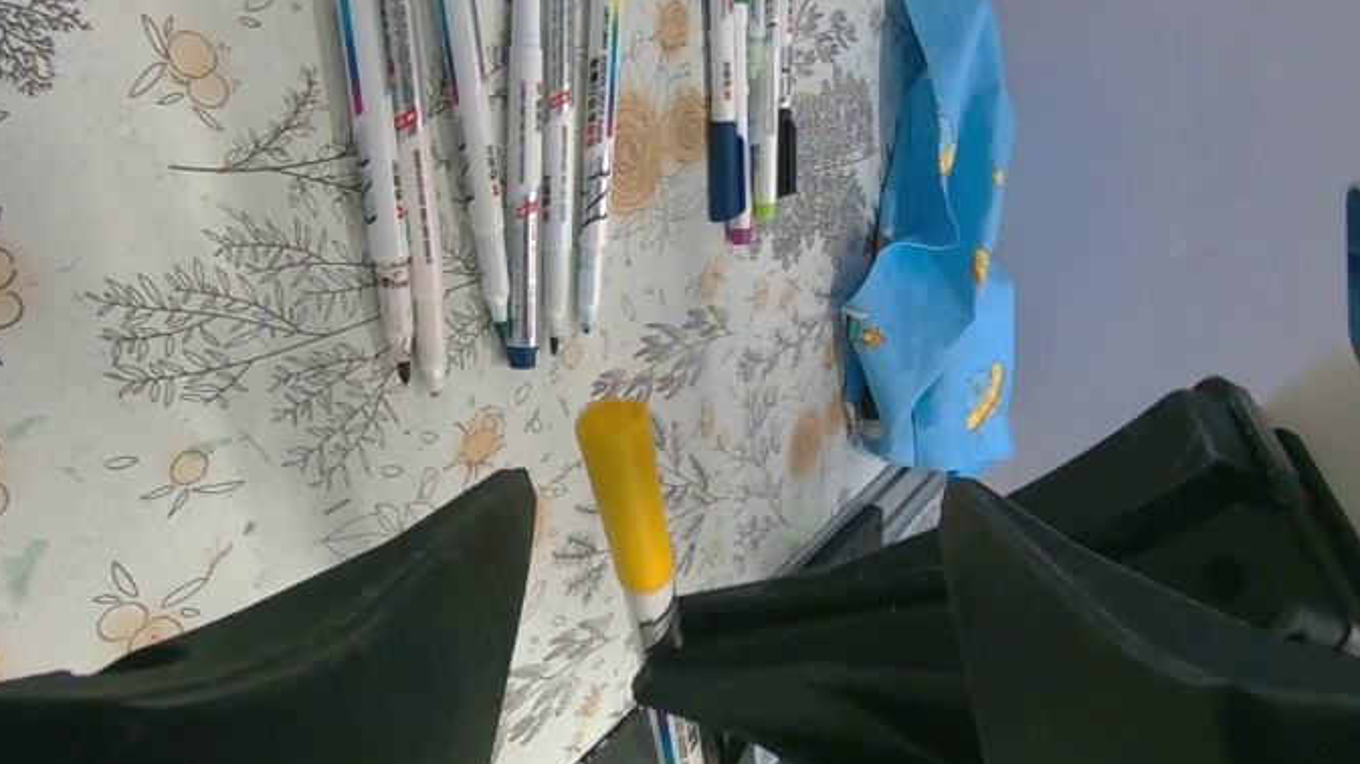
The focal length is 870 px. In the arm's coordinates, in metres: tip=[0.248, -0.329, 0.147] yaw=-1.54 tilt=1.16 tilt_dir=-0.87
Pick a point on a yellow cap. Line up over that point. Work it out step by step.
Yellow cap: pixel (615, 425)
Where the gripper would land: (259, 381)
Offset right in the picture ≈ -0.015 m (measured in the arm's xy plane; from this camera angle, the point appears right of the landing spot)
Offset up in the picture ≈ 0.013 m (measured in the arm's xy plane; from this camera angle, the point appears below the landing spot)
Picture right, in the arm's axes = (cos(yaw), sin(yaw)) = (cos(-1.54), sin(-1.54)) = (0.031, -1.000)
Picture up, in the arm's axes = (-sin(yaw), cos(yaw)) = (1.000, 0.031)
Move = offset right · picture right + offset up · picture up = -0.015 · (0.031, -1.000) + 0.013 · (1.000, 0.031) = (0.013, 0.015) m
New position = tip + move = (0.248, -0.329) + (0.013, 0.015) = (0.261, -0.314) m
Distance to move = √(0.013² + 0.015²) = 0.01985 m
Lined up already (within 0.02 m)? 0.01985 < 0.02, so yes
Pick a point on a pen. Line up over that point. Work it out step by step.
Pen: pixel (389, 267)
Where the gripper would land: (259, 381)
Offset right in the picture ≈ 0.035 m
Offset up in the picture ≈ 0.025 m
Picture right, in the arm's axes = (cos(yaw), sin(yaw)) = (cos(-1.54), sin(-1.54)) = (0.031, -1.000)
Picture up, in the arm's axes = (-sin(yaw), cos(yaw)) = (1.000, 0.031)
Move = offset right · picture right + offset up · picture up = 0.035 · (0.031, -1.000) + 0.025 · (1.000, 0.031) = (0.026, -0.034) m
New position = tip + move = (0.248, -0.329) + (0.026, -0.034) = (0.274, -0.363) m
Distance to move = √(0.026² + (-0.034)²) = 0.043 m
Lined up already (within 0.02 m)? 0.043 ≥ 0.02, so no
